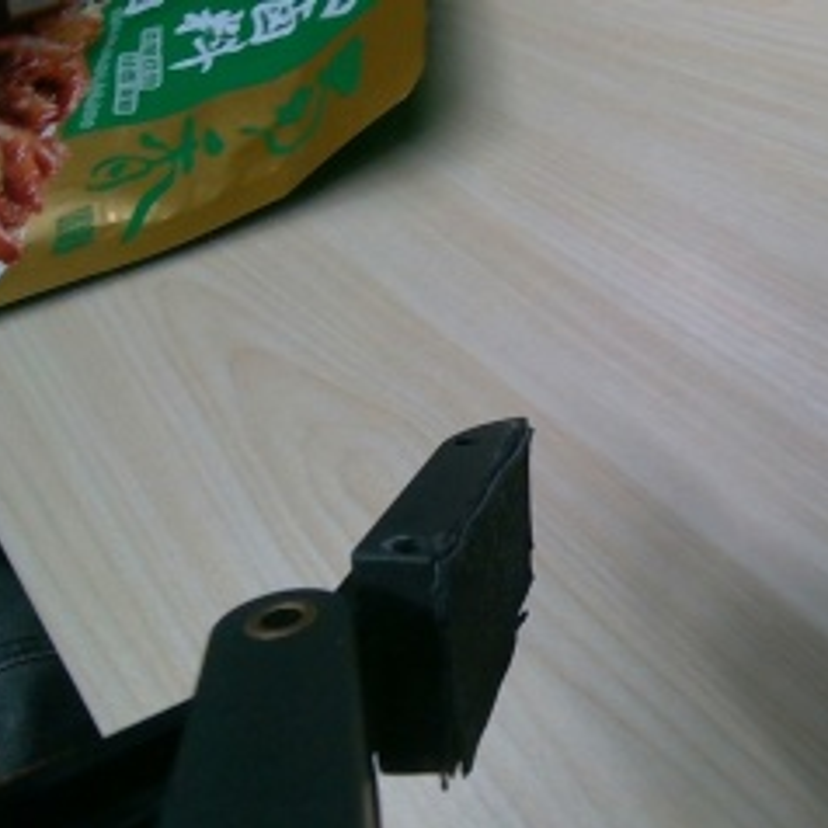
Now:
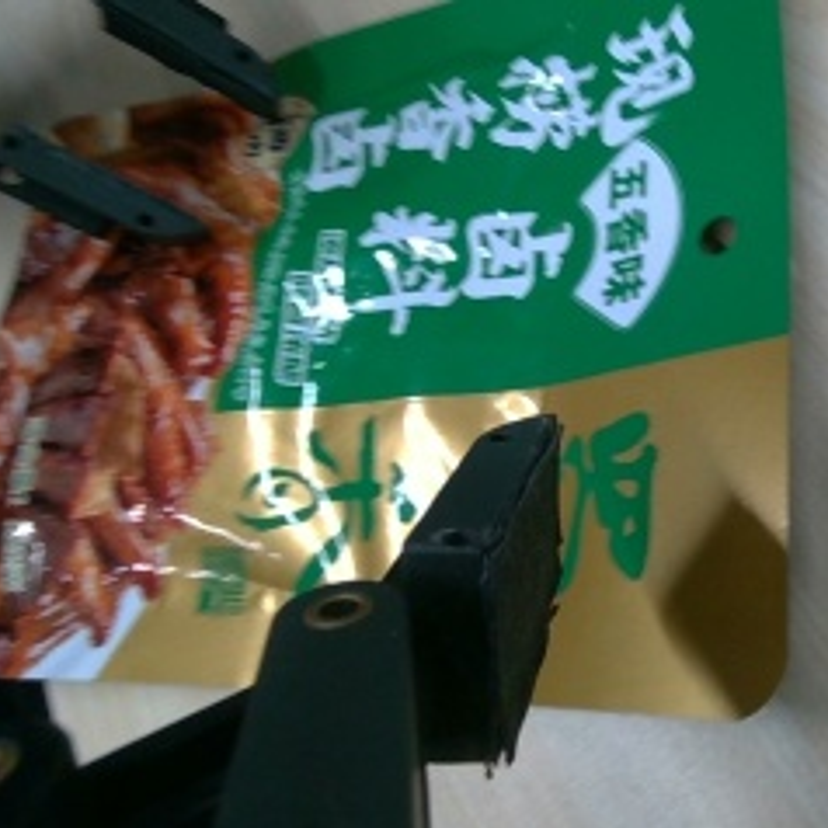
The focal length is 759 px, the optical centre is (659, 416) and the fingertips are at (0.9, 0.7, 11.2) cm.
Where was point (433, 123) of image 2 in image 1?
out of view
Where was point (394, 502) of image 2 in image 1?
[208, 148]
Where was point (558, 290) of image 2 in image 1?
[311, 21]
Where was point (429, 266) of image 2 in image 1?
[227, 36]
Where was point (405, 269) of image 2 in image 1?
[209, 41]
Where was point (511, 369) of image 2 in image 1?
[284, 64]
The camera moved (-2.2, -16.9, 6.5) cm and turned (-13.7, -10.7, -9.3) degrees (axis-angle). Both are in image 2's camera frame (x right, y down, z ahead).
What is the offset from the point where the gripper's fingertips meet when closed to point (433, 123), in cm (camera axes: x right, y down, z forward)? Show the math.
Match in image 1: out of view, so can't triangulate
Estimated depth ~ 17.4 cm
Right of the camera = (x - centre x) * depth / focal length = (433 - 659) * 17.4 / 759 = -5.2 cm
Down from the camera = (y - centre y) * depth / focal length = (123 - 416) * 17.4 / 759 = -6.7 cm
From the fingertips = (right, down, depth) - fingertips = (-5.2, -6.7, 17.4) - (0.9, 0.7, 11.2) = (-6.1, -7.4, 6.2) cm
Between the fingers? no
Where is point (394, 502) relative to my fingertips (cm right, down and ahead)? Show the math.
Match in image 1: (208, 148)
Lens distortion: small
With the camera's turn undone = (208, 148) rotated by (13.7, 10.7, 9.3) degrees = (403, -108)
Disparity in y = -108 - 502 = -610 px
Pixels from centre = -108 - 416 = -524 px
Depth = (focal length * move down - pixels from centre * move ahead) / disparity = (759 * (-16.9) - (-524) * 6.5) / (-610) = (-12827.1 - (-3406)) / (-610) = -9421.1 / (-610) = 15.4 cm
Right of the camera = (x - centre x) * depth / focal length = (394 - 659) * 15.4 / 759 = -5.4 cm
Down from the camera = (y - centre y) * depth / focal length = (502 - 416) * 15.4 / 759 = 1.7 cm
From the fingertips = (right, down, depth) - fingertips = (-5.4, 1.7, 15.4) - (0.9, 0.7, 11.2) = (-6.3, 1.0, 4.2) cm
Between the fingers? no
